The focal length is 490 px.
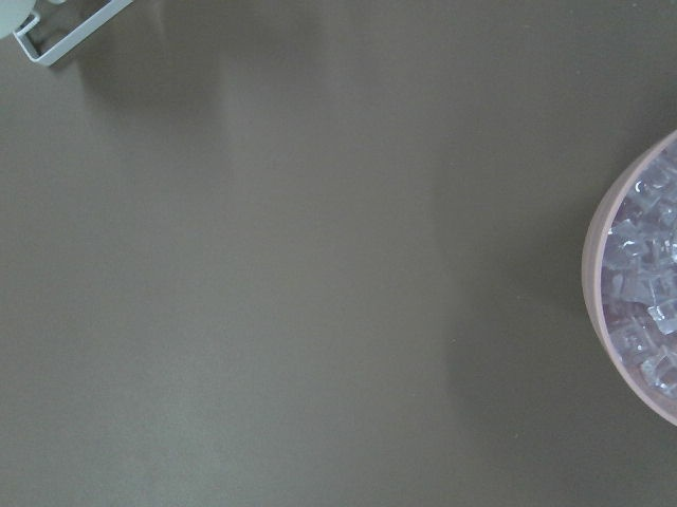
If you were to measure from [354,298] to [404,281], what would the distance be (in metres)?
0.041

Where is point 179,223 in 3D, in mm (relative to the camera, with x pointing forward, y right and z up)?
(394, -128, 26)

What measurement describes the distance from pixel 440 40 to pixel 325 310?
0.219 metres

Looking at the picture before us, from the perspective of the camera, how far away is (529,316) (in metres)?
0.374

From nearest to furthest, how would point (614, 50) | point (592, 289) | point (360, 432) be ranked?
point (592, 289) < point (614, 50) < point (360, 432)

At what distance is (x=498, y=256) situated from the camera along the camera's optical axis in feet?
1.219

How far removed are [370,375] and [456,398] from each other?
0.228 ft

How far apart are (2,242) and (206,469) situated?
257 mm

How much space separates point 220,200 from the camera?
1.273ft

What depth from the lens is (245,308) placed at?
15.60 inches

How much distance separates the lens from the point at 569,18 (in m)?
0.347

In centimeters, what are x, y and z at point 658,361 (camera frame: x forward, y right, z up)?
(31.8, 20.8, -6.9)

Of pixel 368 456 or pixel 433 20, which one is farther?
pixel 368 456

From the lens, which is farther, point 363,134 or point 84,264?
point 84,264

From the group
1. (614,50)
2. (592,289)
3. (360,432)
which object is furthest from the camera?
(360,432)

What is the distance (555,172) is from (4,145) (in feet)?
1.428

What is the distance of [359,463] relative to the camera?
40.2cm

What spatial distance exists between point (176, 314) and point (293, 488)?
0.175m

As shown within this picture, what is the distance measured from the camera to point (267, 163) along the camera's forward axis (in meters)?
0.381

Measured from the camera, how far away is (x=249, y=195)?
38.6 centimetres

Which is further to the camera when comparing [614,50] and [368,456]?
[368,456]

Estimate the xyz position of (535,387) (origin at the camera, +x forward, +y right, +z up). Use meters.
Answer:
(0.380, 0.152, -0.101)

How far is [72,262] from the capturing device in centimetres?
40.7
